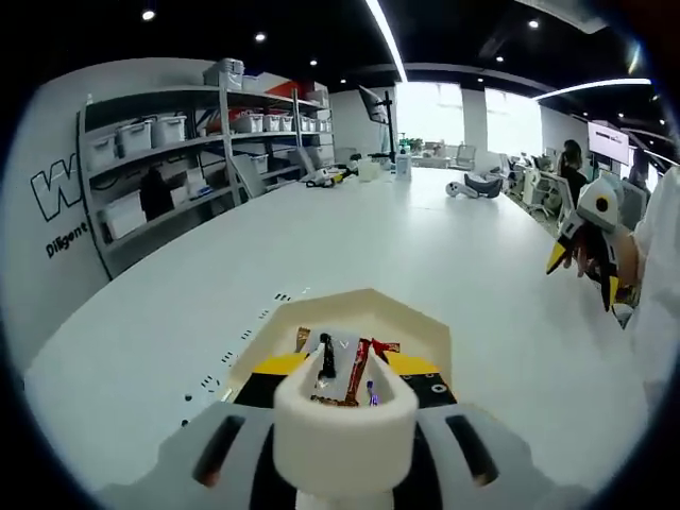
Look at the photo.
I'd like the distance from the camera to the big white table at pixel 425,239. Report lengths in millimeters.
459 millimeters.

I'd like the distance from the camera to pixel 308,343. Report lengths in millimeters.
214 millimeters.

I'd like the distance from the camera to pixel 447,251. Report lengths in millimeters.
405 millimeters.

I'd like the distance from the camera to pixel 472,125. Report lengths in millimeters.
4033 millimeters.

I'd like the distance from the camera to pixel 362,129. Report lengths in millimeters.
4514 millimeters.

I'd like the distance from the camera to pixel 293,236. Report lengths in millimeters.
530 millimeters.

